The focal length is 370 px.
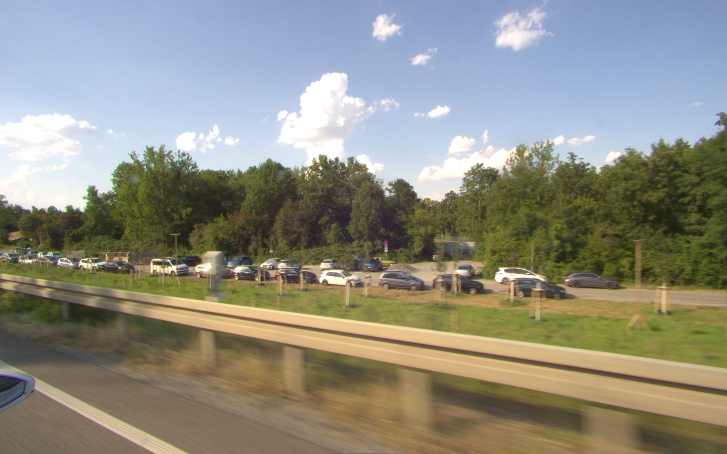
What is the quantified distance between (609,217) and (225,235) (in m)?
53.5

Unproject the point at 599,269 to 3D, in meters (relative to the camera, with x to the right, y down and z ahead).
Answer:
(24.08, 3.46, 37.93)

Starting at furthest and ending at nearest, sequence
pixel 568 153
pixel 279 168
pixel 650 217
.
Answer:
1. pixel 279 168
2. pixel 568 153
3. pixel 650 217

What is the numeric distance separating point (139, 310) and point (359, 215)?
2233 inches

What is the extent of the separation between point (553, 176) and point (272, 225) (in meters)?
46.5

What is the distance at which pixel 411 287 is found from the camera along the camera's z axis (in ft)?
115

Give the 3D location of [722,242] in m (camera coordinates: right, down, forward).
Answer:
(31.58, 0.74, 32.74)

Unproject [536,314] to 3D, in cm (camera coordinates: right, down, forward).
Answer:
(1060, 477, 2278)

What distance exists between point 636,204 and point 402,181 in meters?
37.9

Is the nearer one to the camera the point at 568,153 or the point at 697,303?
the point at 697,303

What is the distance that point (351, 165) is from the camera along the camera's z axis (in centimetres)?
7806

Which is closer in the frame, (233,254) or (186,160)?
(233,254)

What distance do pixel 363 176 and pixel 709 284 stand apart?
50206mm

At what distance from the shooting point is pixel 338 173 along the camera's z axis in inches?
2956

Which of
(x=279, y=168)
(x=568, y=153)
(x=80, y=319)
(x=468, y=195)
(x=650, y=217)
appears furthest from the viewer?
(x=279, y=168)

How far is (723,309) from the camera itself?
26624 mm

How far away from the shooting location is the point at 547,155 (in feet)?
179

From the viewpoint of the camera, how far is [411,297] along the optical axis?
3230 cm

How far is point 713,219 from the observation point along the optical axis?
3325 centimetres

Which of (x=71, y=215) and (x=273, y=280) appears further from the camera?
(x=71, y=215)

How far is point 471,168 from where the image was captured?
6244 cm

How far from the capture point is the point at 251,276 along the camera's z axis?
41.0 metres

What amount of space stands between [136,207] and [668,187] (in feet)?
259
